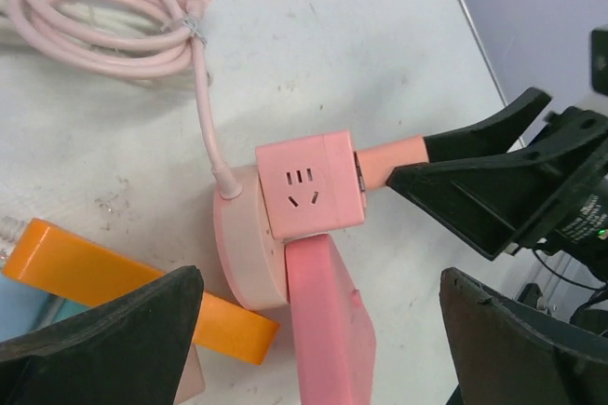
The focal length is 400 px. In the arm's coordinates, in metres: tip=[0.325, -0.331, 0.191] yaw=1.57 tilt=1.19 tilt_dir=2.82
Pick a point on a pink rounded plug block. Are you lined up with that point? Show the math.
Pink rounded plug block: at (331, 320)
Where the gripper would land if lowered vertically: (178, 288)
Error right in the picture ≈ 0.055 m
Error up in the picture ≈ -0.020 m
Picture right, in the arm's axes = (cos(yaw), sin(yaw)) = (cos(1.57), sin(1.57)) = (0.001, 1.000)
Picture up, in the arm's axes = (-sin(yaw), cos(yaw)) = (-1.000, 0.001)
Move = error right × picture right + error up × picture up = 0.055 × (0.001, 1.000) + (-0.020) × (-1.000, 0.001) = (0.020, 0.055) m
Goal = tip + move = (0.325, -0.331) + (0.020, 0.055) = (0.345, -0.276) m
Distance to move = √(0.020² + 0.055²) = 0.059 m
Lined up (within 0.02 m)? 0.059 ≥ 0.02, so no
